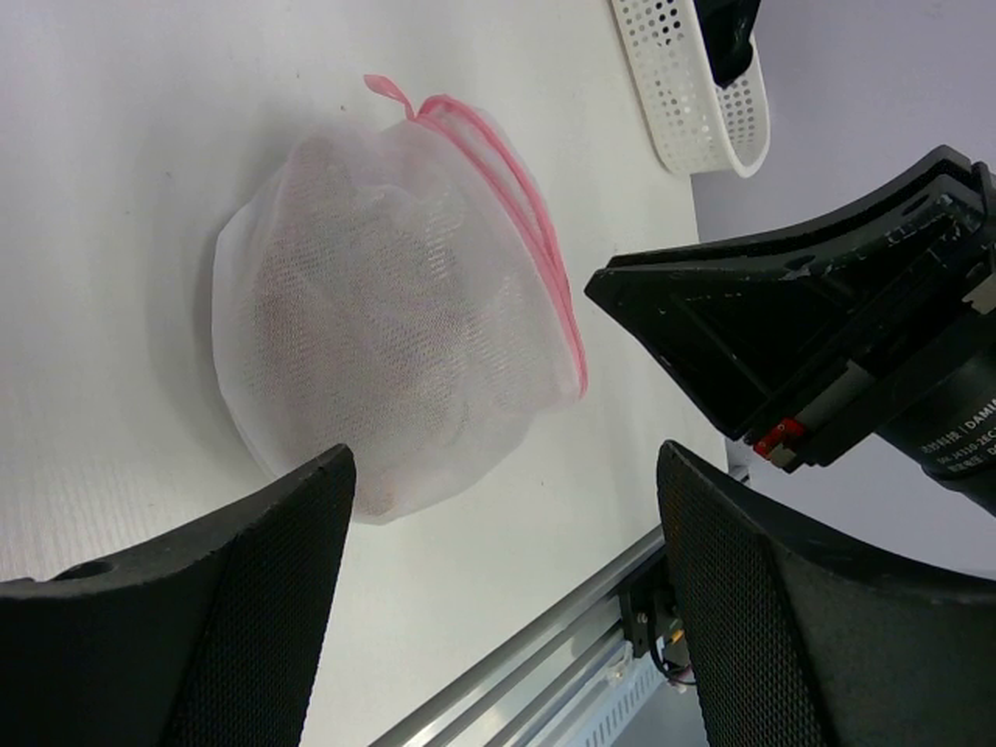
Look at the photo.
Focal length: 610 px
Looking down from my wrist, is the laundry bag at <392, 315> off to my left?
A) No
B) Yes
B)
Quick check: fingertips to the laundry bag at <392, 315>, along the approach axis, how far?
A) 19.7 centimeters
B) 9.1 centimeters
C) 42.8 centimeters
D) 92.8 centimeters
B)
